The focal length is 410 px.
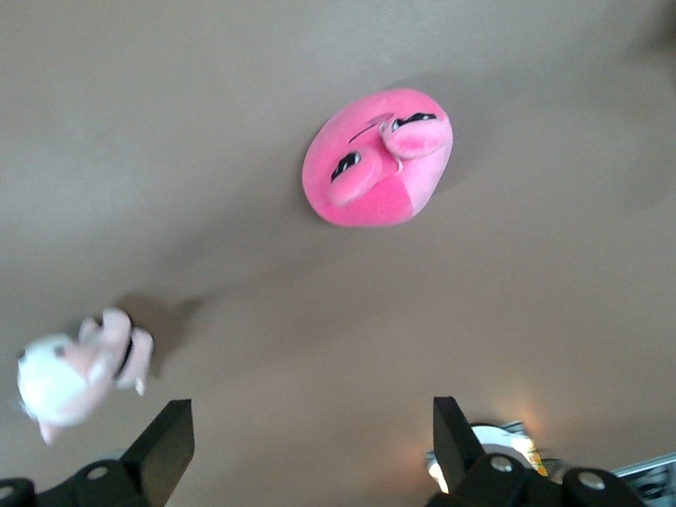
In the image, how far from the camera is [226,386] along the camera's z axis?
72.0 centimetres

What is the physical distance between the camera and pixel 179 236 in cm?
60.8

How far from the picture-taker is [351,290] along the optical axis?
2.103 ft

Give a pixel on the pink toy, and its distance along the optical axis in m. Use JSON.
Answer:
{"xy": [375, 158], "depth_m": 0.381}

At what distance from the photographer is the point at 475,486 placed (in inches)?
3.78

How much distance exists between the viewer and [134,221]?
1.968ft

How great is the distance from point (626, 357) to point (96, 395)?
2.718 ft

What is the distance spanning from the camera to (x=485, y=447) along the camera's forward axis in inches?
27.46

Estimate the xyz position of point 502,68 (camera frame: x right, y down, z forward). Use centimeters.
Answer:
(20.4, -23.6, 51.1)

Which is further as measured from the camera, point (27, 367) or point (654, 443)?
point (654, 443)

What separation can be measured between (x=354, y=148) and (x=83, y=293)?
1.684ft

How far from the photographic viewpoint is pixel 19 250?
62.0 cm

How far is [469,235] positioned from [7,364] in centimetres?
80.8

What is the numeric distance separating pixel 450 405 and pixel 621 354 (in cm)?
70.6

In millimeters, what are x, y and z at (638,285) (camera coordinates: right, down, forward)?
(463, 48, 629)

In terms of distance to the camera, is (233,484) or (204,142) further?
(233,484)

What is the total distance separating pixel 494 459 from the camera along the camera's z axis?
0.106 m
